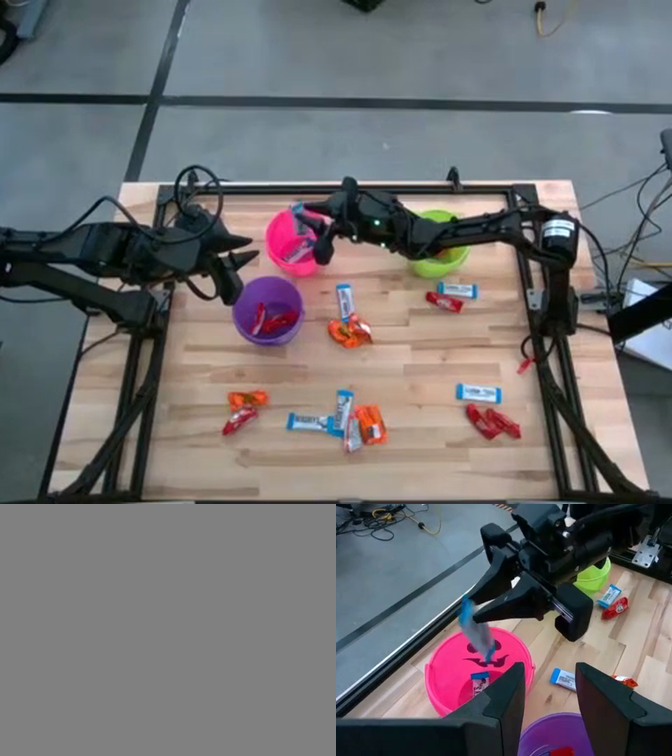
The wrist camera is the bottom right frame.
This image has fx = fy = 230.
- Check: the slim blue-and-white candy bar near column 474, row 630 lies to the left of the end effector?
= yes
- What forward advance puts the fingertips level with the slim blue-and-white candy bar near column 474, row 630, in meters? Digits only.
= 0.150
